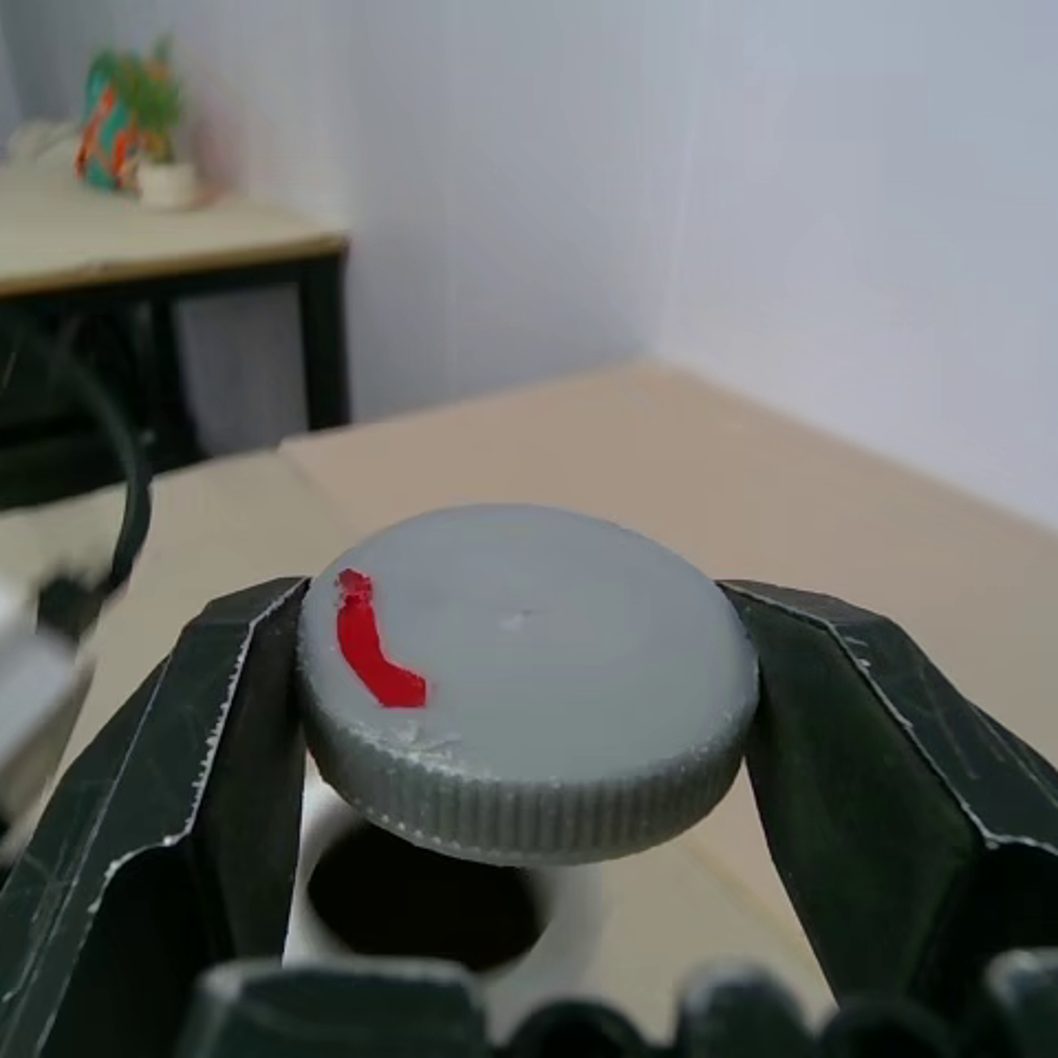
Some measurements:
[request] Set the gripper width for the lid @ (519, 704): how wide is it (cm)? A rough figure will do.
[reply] Roughly 4 centimetres.
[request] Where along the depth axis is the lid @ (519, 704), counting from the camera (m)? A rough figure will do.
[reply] Roughly 0.08 metres.
